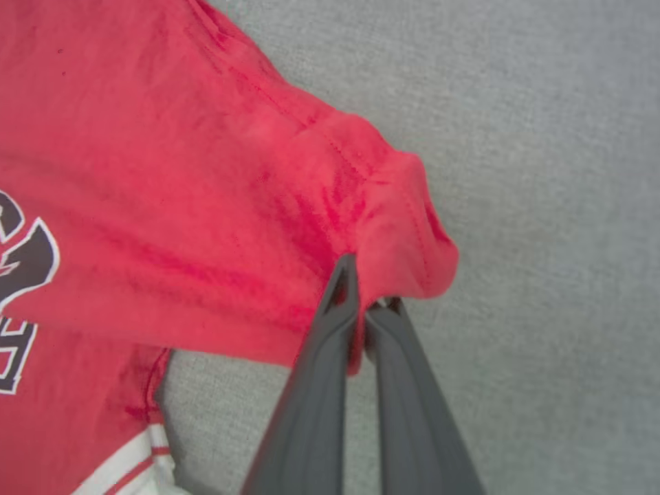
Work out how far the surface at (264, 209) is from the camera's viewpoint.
15.9 centimetres
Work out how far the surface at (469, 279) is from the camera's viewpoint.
15.3 centimetres
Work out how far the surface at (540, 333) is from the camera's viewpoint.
14.8 centimetres
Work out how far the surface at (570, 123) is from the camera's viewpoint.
15.9 centimetres
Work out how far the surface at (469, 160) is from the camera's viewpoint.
16.0 centimetres
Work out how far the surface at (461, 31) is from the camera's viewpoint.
17.3 centimetres
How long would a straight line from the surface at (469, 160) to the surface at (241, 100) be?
11.7 centimetres
